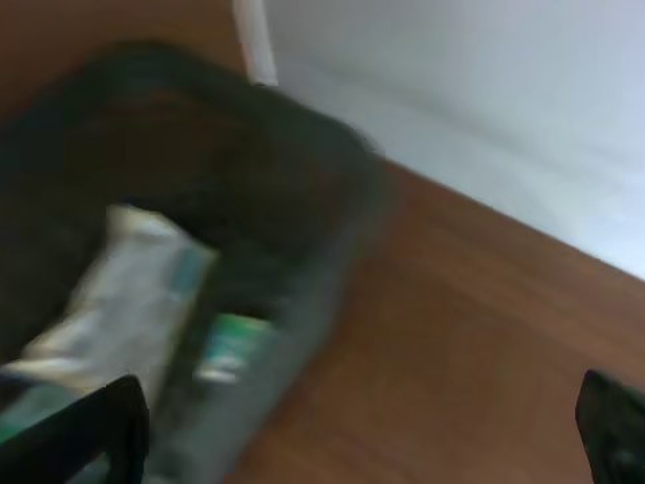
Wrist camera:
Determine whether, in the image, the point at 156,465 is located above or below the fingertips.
Below.
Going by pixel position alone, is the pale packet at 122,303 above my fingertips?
Yes.
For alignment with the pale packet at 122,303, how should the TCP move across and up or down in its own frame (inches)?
Left by 10.2 inches, down by 7.4 inches.
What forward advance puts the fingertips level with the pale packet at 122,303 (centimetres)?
31.6 centimetres.
